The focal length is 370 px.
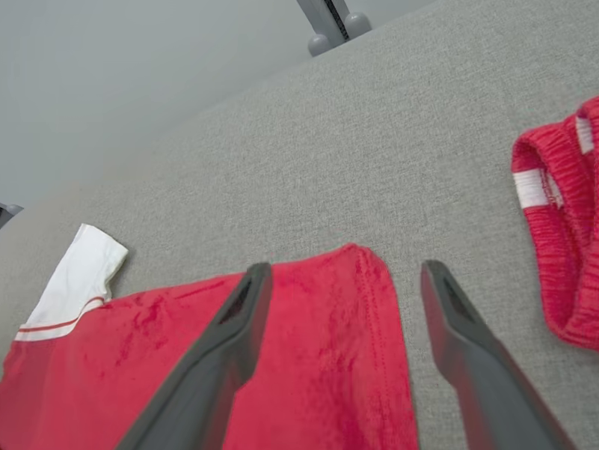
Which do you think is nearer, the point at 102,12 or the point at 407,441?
the point at 407,441

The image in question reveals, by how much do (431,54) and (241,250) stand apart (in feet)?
0.70

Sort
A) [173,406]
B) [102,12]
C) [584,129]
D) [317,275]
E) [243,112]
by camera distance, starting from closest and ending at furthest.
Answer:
[173,406], [584,129], [317,275], [243,112], [102,12]

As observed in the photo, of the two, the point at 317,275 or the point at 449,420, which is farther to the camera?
the point at 317,275

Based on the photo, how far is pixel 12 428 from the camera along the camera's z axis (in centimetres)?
32.9

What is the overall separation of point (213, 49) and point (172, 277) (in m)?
0.47

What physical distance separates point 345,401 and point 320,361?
24 millimetres

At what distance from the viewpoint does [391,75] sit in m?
0.29

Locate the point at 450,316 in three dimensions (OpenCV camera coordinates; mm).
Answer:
(35, 21, 82)

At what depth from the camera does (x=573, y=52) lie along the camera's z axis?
205mm

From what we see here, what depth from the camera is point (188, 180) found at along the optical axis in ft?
1.22

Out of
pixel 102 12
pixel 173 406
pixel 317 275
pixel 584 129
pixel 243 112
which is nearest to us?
pixel 173 406

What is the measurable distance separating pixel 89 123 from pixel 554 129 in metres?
0.85

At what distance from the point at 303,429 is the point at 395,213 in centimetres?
12.9

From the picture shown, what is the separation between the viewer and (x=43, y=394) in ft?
1.03

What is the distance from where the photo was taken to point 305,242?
25.5cm

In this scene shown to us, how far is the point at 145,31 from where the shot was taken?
617mm

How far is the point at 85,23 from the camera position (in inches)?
24.22

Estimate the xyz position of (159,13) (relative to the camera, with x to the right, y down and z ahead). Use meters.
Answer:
(-0.222, -0.336, 0.589)

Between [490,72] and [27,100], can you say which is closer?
[490,72]

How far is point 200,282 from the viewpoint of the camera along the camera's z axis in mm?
284

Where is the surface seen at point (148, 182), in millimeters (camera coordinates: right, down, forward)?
(-162, -46, 413)

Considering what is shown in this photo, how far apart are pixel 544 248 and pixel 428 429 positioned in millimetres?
101
